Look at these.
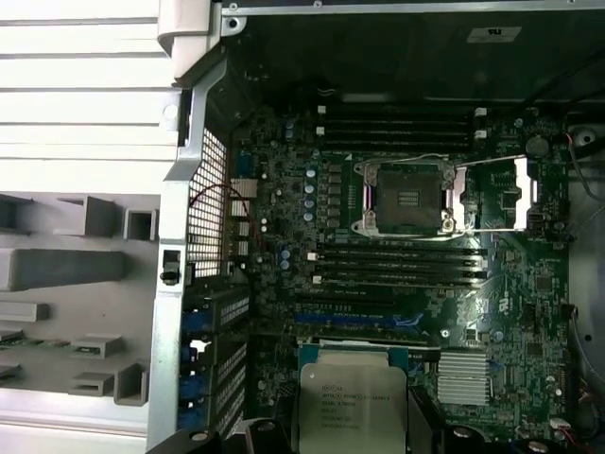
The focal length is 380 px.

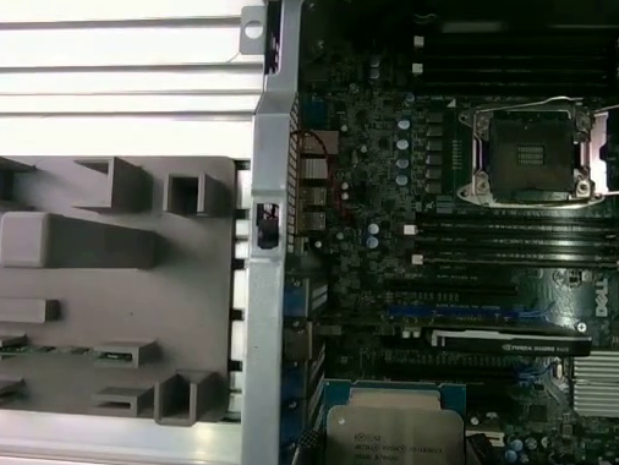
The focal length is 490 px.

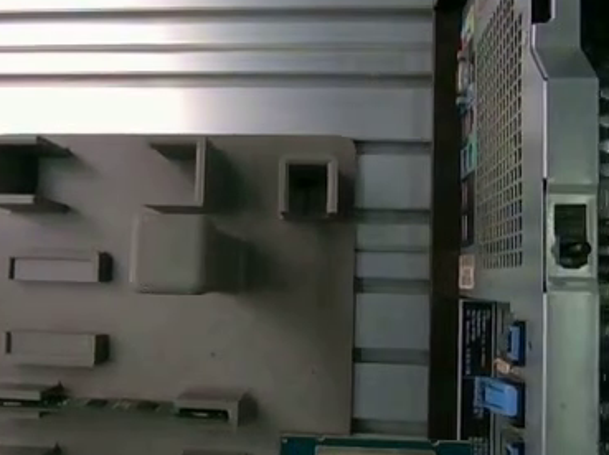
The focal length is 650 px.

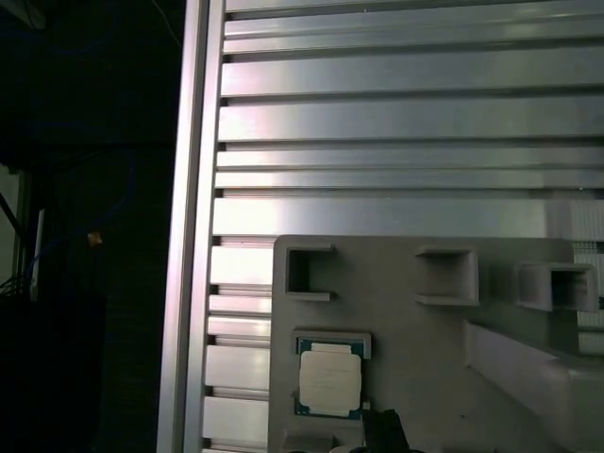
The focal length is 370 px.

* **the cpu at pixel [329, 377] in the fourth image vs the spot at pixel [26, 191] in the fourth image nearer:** the cpu at pixel [329, 377] in the fourth image
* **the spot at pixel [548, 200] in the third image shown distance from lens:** 20.4 centimeters
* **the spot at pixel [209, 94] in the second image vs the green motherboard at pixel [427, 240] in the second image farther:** the spot at pixel [209, 94] in the second image
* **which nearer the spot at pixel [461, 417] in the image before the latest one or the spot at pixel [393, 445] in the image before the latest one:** the spot at pixel [393, 445] in the image before the latest one
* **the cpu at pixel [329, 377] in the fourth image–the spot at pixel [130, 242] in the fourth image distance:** 108.9 centimeters
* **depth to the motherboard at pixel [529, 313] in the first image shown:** 33.3 centimeters
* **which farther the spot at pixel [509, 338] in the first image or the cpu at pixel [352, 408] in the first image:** the spot at pixel [509, 338] in the first image
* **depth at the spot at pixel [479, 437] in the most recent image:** 25.8 centimeters
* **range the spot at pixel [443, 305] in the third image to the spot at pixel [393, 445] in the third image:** 20.9 centimeters
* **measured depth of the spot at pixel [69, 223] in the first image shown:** 39.0 centimeters
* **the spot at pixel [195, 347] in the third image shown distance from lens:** 36.8 centimeters
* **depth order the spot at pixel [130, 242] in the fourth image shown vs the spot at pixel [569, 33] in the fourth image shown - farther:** the spot at pixel [130, 242] in the fourth image shown
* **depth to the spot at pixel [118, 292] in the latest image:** 117.8 centimeters
